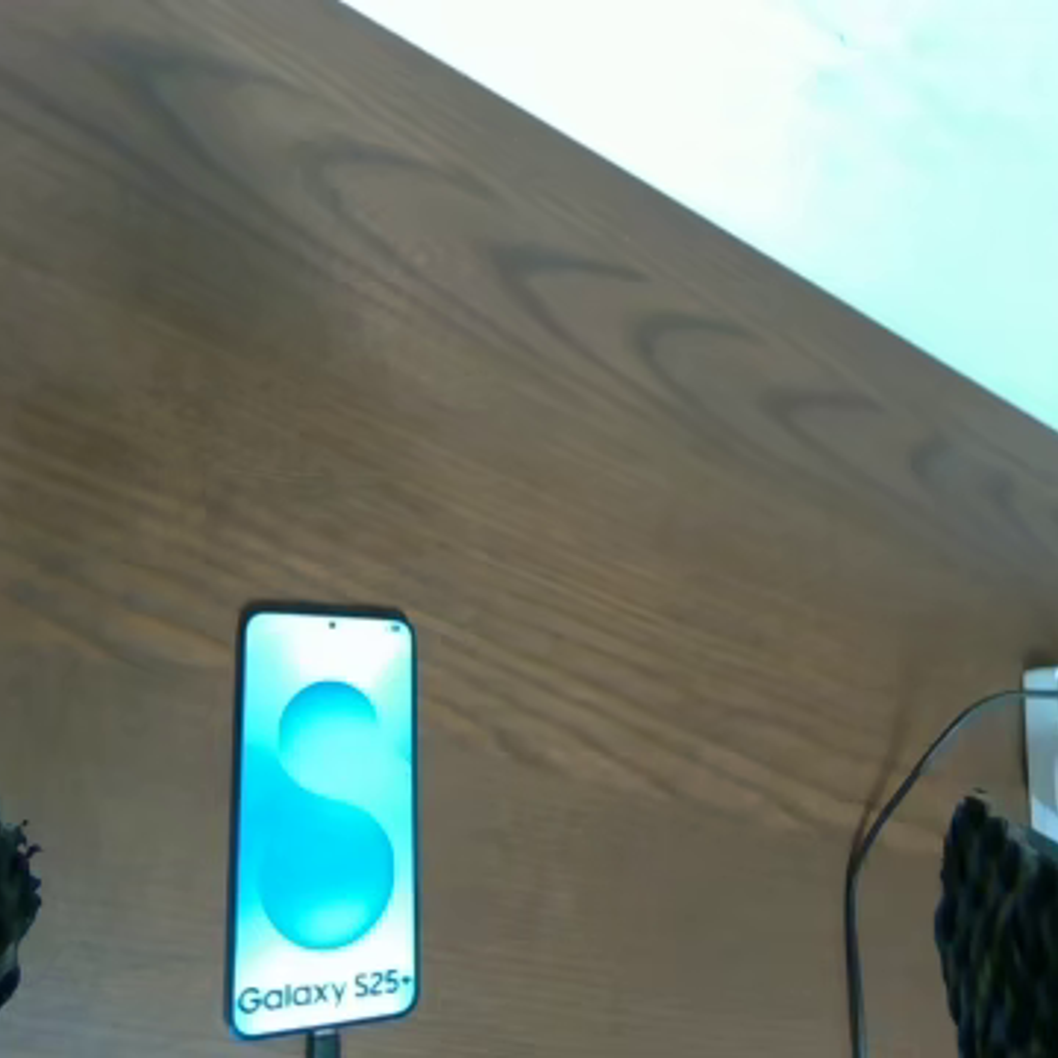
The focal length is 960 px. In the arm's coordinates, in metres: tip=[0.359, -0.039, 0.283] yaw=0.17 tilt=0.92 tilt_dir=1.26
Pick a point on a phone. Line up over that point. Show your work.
Phone: at (321, 886)
Going straight down, the gripper lands at: (54, 852)
Offset right in the image ~ 0.096 m
Offset up in the image ~ -0.011 m
Image right, in the arm's axes = (cos(yaw), sin(yaw)) = (cos(0.17), sin(0.17)) = (0.986, 0.169)
Image up, in the arm's axes = (-sin(yaw), cos(yaw)) = (-0.169, 0.986)
Move = offset right * image right + offset up * image up = 0.096 * (0.986, 0.169) + (-0.011) * (-0.169, 0.986) = (0.097, 0.005) m
Goal = tip + move = (0.359, -0.039) + (0.097, 0.005) = (0.456, -0.034) m
Distance to move = sqrt(0.097**2 + 0.005**2) = 0.097 m
Lined up already (within 0.02 m)? 0.097 >= 0.02, so no
